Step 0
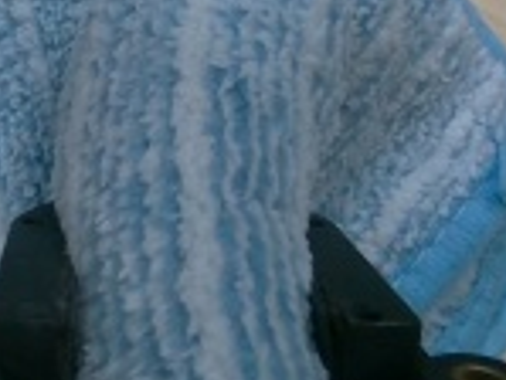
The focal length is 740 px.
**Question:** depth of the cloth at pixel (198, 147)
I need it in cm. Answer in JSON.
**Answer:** {"value_cm": 7.9}

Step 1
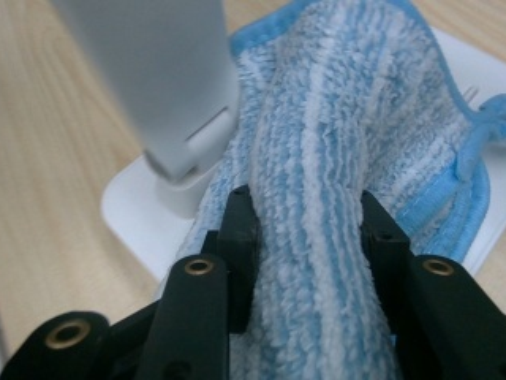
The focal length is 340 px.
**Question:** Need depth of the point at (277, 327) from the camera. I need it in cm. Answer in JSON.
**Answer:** {"value_cm": 6.4}

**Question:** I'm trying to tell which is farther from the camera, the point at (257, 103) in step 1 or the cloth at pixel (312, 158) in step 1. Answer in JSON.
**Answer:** {"value": "point at (257, 103) in step 1"}

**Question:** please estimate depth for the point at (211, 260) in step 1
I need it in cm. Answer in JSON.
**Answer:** {"value_cm": 7.2}

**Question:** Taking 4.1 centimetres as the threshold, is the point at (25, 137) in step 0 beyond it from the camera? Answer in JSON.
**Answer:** {"value": true}

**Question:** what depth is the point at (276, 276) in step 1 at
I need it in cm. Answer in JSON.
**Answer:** {"value_cm": 7.0}

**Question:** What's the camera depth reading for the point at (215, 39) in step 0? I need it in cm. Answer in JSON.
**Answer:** {"value_cm": 8.6}

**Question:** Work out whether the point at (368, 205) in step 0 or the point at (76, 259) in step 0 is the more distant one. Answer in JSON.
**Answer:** {"value": "point at (368, 205) in step 0"}

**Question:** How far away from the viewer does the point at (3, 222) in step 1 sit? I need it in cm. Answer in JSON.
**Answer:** {"value_cm": 15.2}

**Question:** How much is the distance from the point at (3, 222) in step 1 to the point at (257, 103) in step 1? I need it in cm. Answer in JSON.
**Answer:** {"value_cm": 12.5}

